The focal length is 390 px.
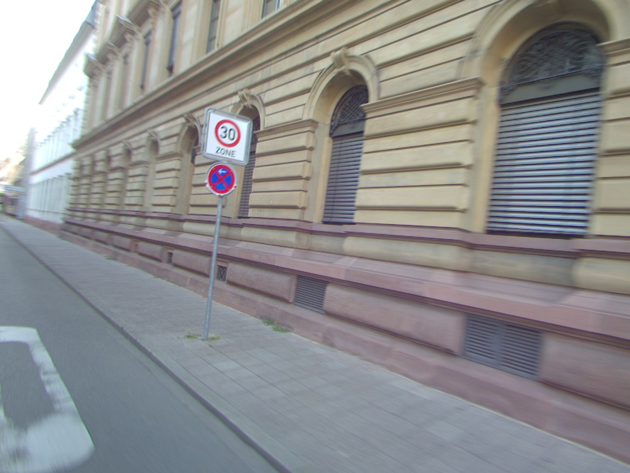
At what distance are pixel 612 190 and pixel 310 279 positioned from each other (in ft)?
14.3

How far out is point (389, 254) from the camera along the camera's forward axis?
5.39 metres

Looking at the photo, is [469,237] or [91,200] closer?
[469,237]

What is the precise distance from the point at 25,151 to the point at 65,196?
4399cm

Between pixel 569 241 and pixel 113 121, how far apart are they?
19169 millimetres

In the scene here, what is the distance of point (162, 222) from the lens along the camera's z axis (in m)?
12.5

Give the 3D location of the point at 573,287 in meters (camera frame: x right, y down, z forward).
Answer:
(2.74, 0.52, 3.93)

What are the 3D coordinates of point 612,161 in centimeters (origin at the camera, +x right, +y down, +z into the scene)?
(284, -69, 355)

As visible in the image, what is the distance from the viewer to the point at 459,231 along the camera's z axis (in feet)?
14.9

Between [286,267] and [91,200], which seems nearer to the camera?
[286,267]

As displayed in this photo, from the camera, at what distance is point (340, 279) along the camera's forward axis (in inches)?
234

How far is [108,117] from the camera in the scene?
21148mm

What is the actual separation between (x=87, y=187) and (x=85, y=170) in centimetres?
114

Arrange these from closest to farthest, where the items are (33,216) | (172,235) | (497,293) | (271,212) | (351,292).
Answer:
(497,293) < (351,292) < (271,212) < (172,235) < (33,216)

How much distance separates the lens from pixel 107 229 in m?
17.3

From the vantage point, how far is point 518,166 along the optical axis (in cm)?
468

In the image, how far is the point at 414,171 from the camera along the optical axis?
5.29 meters

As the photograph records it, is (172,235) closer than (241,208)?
No

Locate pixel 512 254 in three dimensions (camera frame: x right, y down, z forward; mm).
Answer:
(2327, 205, 4417)

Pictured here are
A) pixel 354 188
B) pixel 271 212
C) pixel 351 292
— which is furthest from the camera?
pixel 271 212

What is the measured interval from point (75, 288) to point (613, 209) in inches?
387

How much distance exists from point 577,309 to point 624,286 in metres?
0.43

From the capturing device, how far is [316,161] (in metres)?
7.40
